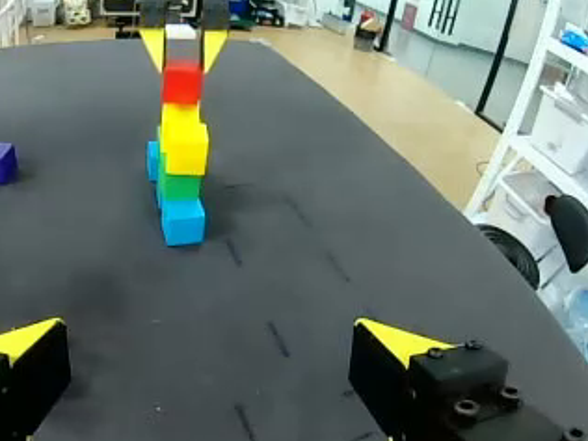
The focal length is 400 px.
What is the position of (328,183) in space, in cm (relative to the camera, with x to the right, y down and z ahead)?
(3.9, -4.1, 43.6)

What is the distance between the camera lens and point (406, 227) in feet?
1.325

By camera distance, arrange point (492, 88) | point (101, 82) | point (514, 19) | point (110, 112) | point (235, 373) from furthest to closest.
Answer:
point (492, 88)
point (514, 19)
point (101, 82)
point (110, 112)
point (235, 373)

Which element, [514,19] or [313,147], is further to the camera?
[514,19]

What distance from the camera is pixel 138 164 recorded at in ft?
1.262

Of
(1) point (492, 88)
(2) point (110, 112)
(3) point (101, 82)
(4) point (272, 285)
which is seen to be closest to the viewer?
(4) point (272, 285)

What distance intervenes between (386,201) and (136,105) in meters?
0.345

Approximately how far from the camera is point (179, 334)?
0.252m

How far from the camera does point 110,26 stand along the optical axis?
3.287 metres

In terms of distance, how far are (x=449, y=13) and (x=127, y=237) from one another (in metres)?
4.081

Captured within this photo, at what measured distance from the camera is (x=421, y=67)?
12.695ft

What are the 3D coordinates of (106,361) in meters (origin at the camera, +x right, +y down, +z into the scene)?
(-0.115, 0.093, 0.219)

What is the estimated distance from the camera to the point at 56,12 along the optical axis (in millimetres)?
3128

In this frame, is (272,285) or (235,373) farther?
(272,285)

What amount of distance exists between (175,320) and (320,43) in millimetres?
4174

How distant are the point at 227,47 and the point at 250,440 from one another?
747 millimetres

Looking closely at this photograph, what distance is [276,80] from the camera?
0.650 metres

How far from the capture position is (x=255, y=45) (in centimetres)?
81.4

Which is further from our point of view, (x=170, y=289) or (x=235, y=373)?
(x=170, y=289)

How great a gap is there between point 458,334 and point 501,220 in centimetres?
143.7

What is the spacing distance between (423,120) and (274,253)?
9.247ft

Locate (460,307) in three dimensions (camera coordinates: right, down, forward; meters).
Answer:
(0.153, 0.080, 0.330)

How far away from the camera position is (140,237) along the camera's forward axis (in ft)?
1.016
